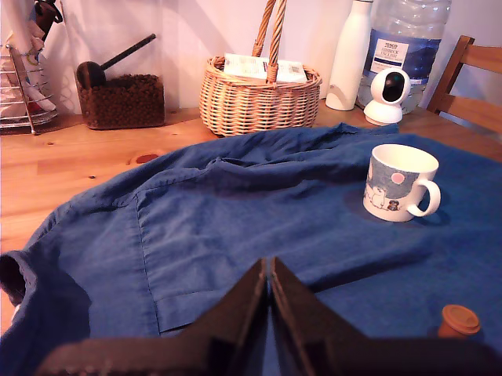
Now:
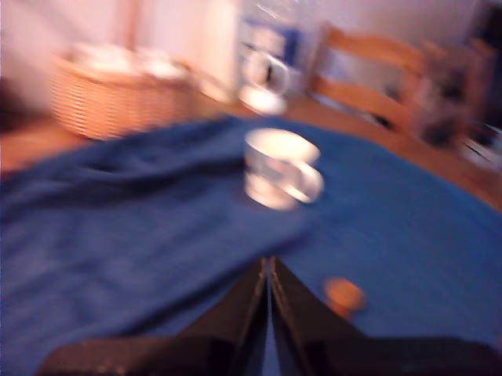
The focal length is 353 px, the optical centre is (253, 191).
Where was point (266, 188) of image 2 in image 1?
[382, 200]
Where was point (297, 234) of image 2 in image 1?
[411, 250]
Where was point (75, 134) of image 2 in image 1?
[214, 131]
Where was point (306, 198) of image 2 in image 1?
[424, 216]
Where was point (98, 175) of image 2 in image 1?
[230, 168]
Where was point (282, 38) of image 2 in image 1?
[412, 53]
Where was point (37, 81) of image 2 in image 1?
[186, 85]
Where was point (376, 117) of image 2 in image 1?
out of view
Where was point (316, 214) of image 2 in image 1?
[434, 234]
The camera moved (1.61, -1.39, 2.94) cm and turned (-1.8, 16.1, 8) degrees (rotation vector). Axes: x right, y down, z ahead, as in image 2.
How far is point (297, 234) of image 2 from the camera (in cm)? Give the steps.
In image 1: (411, 250)
Lens distortion: small
With the camera's turn undone = (411, 250) rotated by (1.8, -16.1, -8) degrees = (308, 220)
Shift in y = 220 - 234 = -14 px
Pixels from centre = 220 - 191 = 29 px
Depth = (focal length * move down - pixels from centre * move ahead) / shift = (353 * (-1.39) - 29 * 2.94) / (-14) = (-490.67 - 85.26) / (-14) = -575.93 / (-14) = 41.1 cm
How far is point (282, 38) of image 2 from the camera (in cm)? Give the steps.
In image 1: (412, 53)
Lens distortion: small
With the camera's turn undone = (412, 53) rotated by (1.8, -16.1, -8) degrees = (285, 38)
Shift in x = 285 - 282 = 3 px, too small to triangulate
Depth: about 78.2 cm
